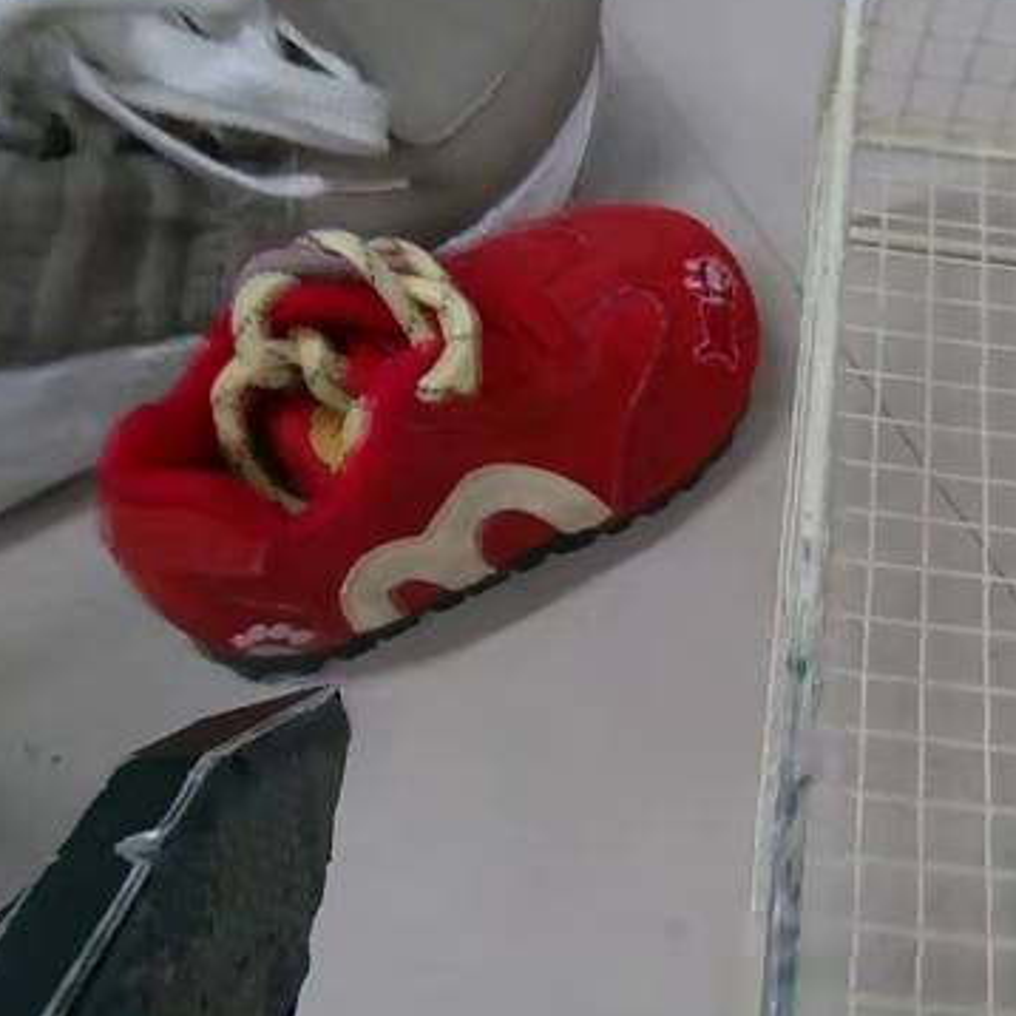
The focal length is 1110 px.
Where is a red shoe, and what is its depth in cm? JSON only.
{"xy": [395, 424], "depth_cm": 21.1}
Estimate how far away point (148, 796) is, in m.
0.072
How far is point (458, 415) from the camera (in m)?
0.219
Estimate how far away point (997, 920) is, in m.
0.228
